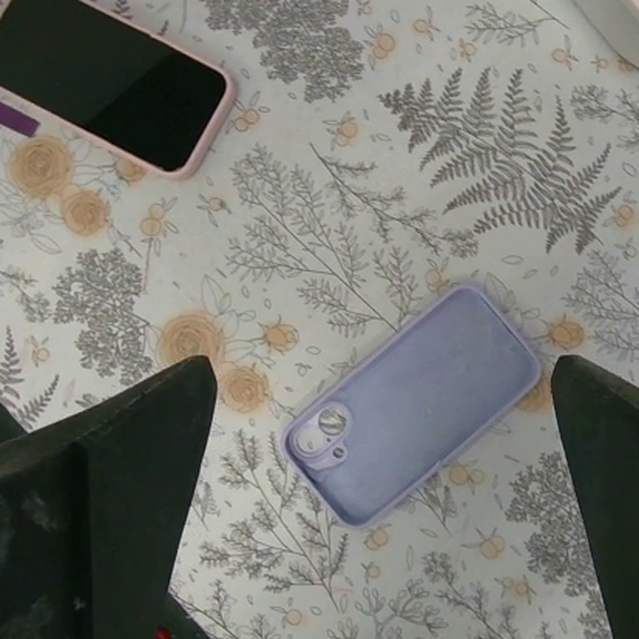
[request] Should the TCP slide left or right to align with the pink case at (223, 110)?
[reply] Left, I think.
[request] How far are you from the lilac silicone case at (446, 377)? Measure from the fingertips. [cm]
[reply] Distance is 22 centimetres.
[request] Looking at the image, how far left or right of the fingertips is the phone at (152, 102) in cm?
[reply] Probably 14 centimetres left.
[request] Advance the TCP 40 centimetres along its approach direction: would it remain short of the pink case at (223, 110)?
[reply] No
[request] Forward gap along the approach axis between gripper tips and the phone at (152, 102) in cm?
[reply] 24 centimetres along the approach axis.
